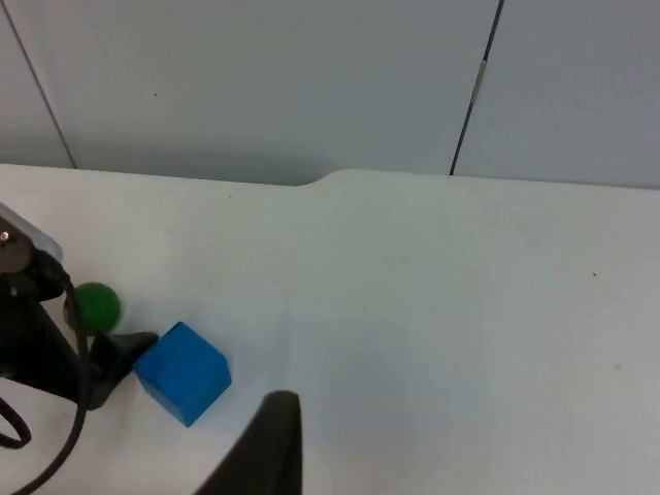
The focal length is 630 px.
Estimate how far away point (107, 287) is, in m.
0.531
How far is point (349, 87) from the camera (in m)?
0.567
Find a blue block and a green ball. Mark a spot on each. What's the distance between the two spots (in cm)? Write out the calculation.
Blue block: pixel (182, 370), depth ≈ 46.7 cm
Green ball: pixel (99, 303), depth ≈ 51.6 cm
Difference across the image ≈ 9.1 cm
Depth difference = 51.6 − 46.7 = 4.9 cm
Total distance = √(difference across the image² + depth difference²) = √(9.1² + 4.9²) = 10.3 cm
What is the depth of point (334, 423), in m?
0.500
